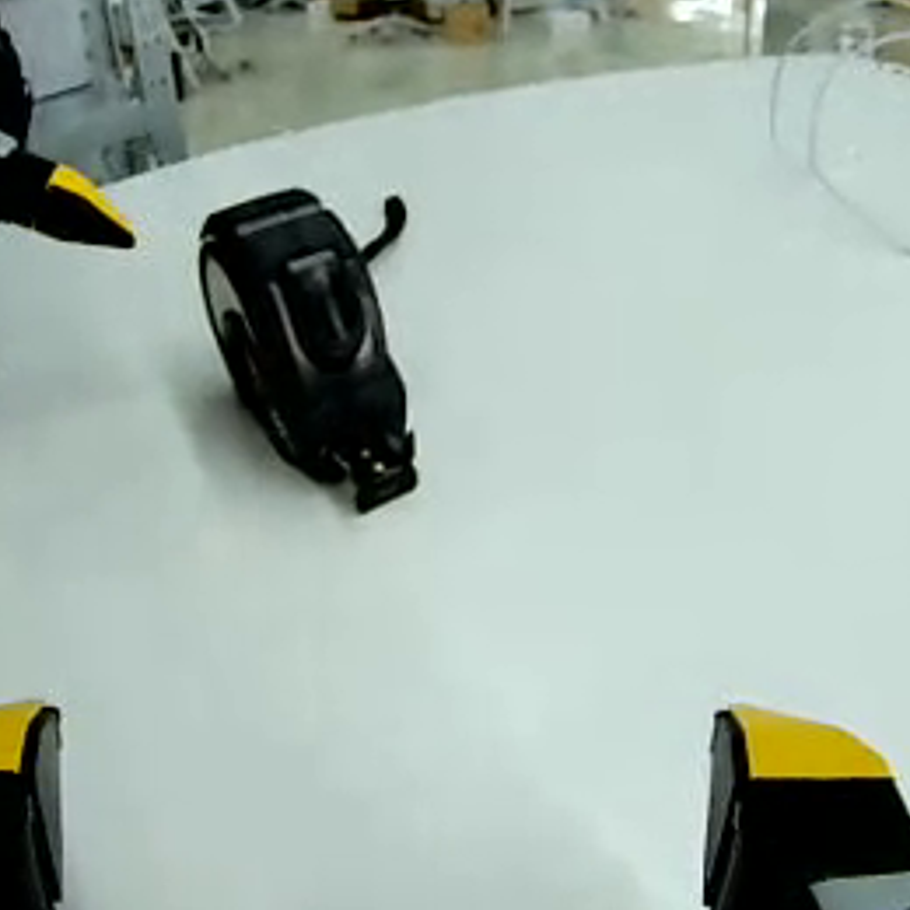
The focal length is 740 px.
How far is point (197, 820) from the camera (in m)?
0.153
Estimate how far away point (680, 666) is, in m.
0.179
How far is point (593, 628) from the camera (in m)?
0.194
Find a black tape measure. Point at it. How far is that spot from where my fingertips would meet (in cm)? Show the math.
Where the fingertips would meet: pixel (409, 686), depth ≈ 12.5 cm
Black tape measure: pixel (288, 288), depth ≈ 23.0 cm
Ahead = object depth - fingertip depth = 23.0 - 12.5 = 10.5 cm
Right of the fingertips ≈ -3.5 cm
Down from the fingertips ≈ -8.0 cm
Total distance = √(ahead² + right² + down²) = √(10.5² + (-3.5)² + (-8.0)²) = 13.7 cm
